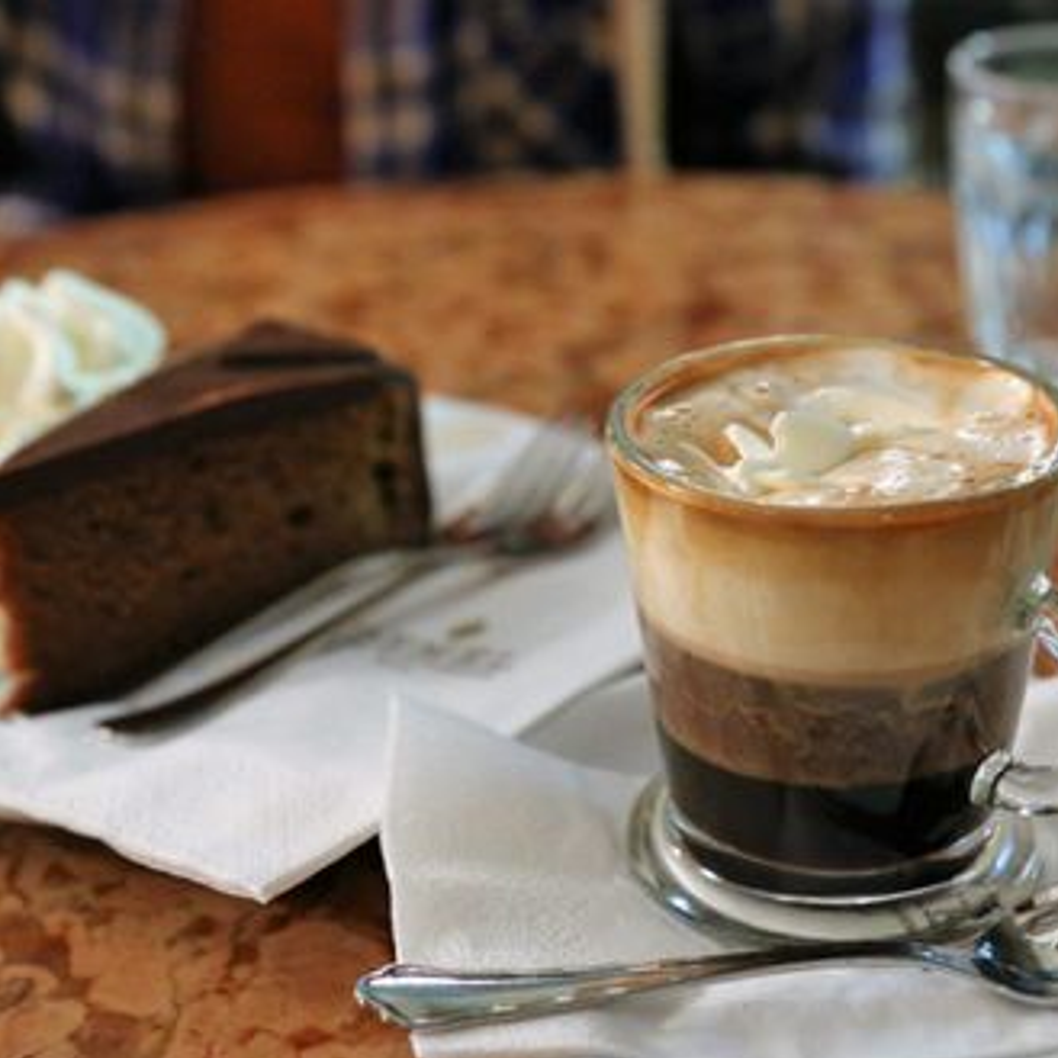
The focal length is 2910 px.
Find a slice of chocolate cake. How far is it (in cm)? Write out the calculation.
Location: (194, 506)
Edges: (4, 615), (413, 384)
Size in pixels = √((413 - 4)² + (615 - 384)²) = 470 px
Actual size ≈ 8.9 cm
Depth = focal length × actual size / size in pixels = 2910 × 8.9 / 470 = 55.1 cm
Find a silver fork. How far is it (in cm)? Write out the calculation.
Location: (471, 535)
Edges: (104, 728), (599, 458)
Size in pixels = √((599 - 104)² + (728 - 458)²) = 564 px
Actual size ≈ 11.4 cm
Depth = focal length × actual size / size in pixels = 2910 × 11.4 / 564 = 58.8 cm
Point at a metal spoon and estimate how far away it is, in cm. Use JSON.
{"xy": [1004, 950], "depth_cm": 42.9}
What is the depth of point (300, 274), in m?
0.747
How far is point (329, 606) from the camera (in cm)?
54.6
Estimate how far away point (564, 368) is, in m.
0.682
